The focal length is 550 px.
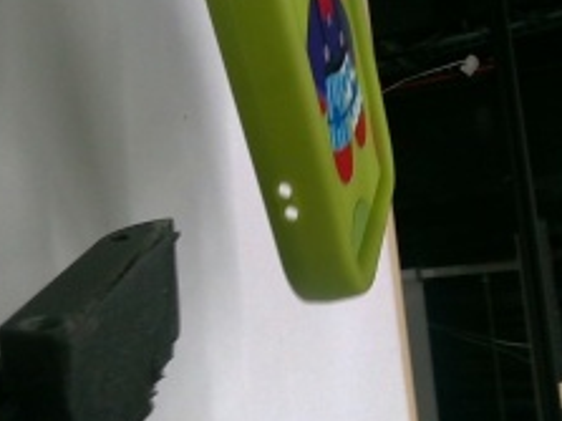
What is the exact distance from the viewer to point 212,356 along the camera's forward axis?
202mm

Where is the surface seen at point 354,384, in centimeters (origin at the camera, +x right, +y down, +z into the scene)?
(4.3, 10.1, 31.4)

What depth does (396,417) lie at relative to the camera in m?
0.374

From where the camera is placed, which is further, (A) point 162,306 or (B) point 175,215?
(B) point 175,215

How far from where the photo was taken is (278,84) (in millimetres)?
93

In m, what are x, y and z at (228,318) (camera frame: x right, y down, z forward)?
(-0.020, 0.042, 0.215)

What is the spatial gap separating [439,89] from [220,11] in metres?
1.475

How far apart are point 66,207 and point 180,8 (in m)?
0.100

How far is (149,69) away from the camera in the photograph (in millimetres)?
195

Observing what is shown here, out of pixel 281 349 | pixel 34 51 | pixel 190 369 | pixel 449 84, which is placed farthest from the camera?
pixel 449 84

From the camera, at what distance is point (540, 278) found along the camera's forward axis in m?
0.946

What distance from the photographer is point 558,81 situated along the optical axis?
1.285m

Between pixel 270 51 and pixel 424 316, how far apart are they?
5.384ft

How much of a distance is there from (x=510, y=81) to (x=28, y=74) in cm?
99.4

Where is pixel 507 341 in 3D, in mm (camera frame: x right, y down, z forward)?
(677, 391, 1574)

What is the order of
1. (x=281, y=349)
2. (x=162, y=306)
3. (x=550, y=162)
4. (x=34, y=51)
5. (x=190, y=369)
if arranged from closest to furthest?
(x=162, y=306) → (x=34, y=51) → (x=190, y=369) → (x=281, y=349) → (x=550, y=162)

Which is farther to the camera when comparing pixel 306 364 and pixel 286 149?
pixel 306 364

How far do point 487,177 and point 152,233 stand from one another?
135.8 cm

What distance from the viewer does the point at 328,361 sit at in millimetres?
289

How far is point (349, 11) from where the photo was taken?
140mm

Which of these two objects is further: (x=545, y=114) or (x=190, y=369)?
(x=545, y=114)

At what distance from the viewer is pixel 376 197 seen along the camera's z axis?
144 mm

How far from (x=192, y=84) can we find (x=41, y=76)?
70 mm
